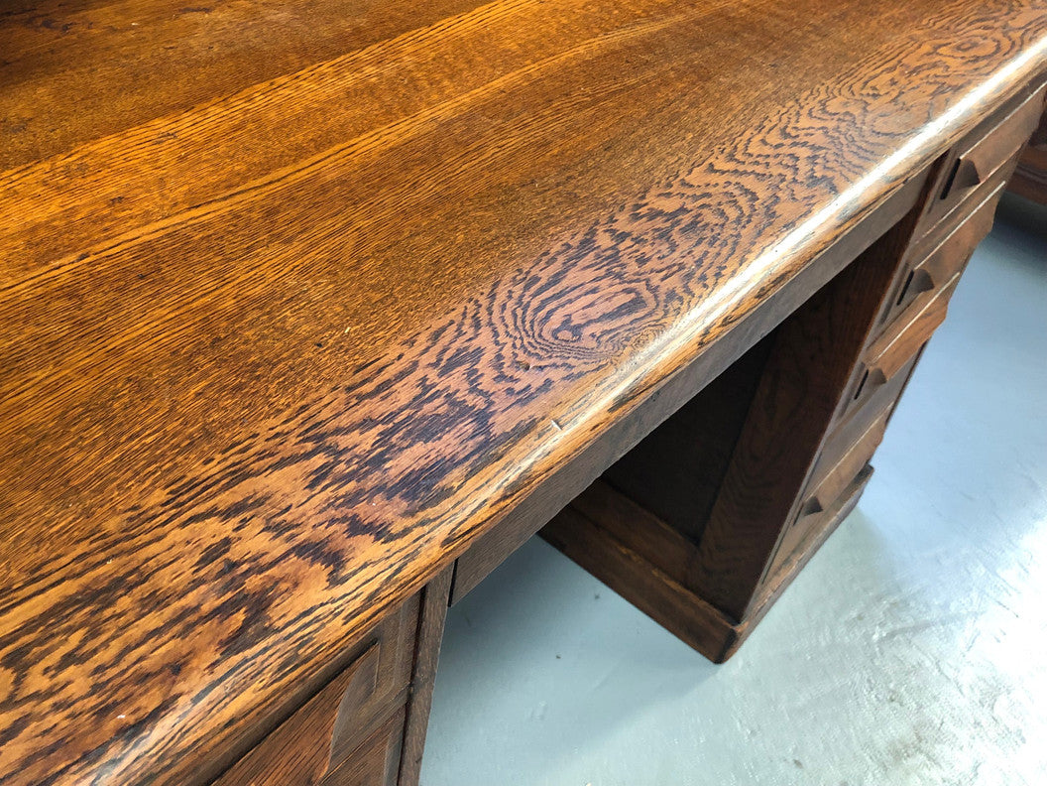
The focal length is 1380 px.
Q: Estimate the distance from the camera to the pedestal drawer at pixel column 943, row 254. Answer in centimetres. Roughly is fine. Write numbers in words.
A: One hundred fifty-four centimetres
